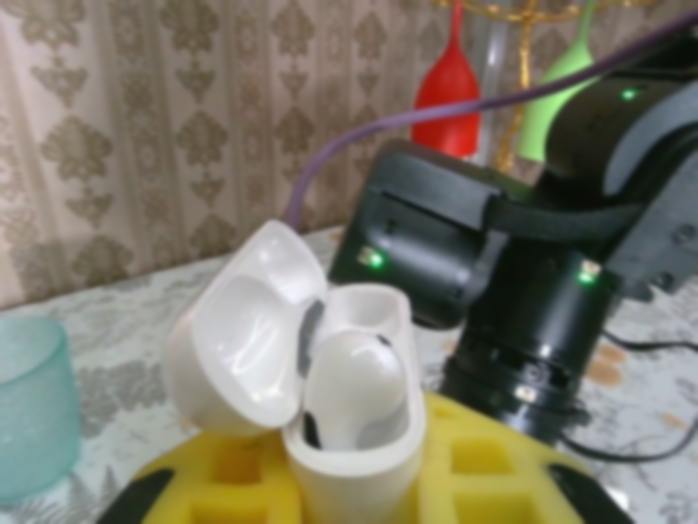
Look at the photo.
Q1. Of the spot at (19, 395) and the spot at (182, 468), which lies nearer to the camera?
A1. the spot at (182, 468)

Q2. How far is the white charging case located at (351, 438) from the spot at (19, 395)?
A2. about 25.3 cm

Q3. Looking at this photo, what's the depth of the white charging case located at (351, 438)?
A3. about 6.2 cm

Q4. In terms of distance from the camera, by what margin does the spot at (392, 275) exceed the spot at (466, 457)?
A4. about 10.0 cm

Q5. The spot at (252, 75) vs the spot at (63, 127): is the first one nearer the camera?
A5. nope

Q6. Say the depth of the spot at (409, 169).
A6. about 16.3 cm

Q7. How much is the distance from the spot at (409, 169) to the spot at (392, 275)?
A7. about 4.2 cm

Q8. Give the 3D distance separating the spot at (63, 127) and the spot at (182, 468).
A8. about 51.1 cm

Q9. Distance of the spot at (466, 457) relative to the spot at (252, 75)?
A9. about 58.6 cm

